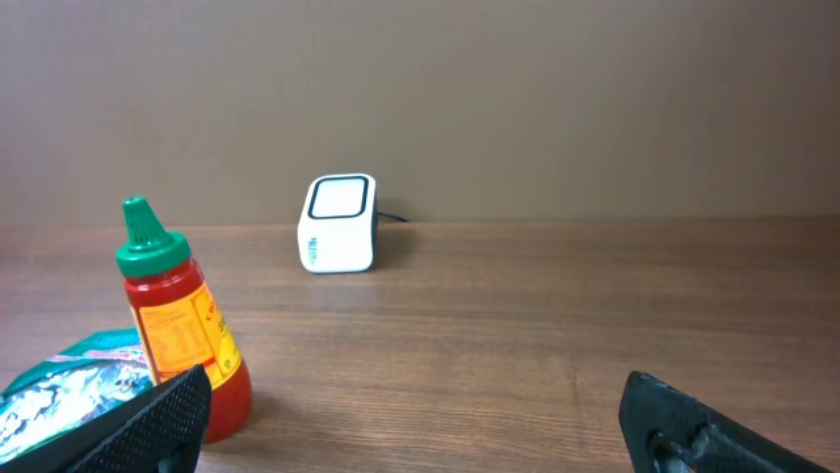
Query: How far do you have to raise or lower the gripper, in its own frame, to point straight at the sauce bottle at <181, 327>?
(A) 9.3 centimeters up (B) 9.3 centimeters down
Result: (B) 9.3 centimeters down
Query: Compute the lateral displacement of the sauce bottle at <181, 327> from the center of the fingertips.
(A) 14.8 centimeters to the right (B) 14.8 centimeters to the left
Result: (B) 14.8 centimeters to the left
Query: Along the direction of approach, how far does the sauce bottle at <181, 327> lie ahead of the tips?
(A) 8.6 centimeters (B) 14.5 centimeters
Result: (B) 14.5 centimeters
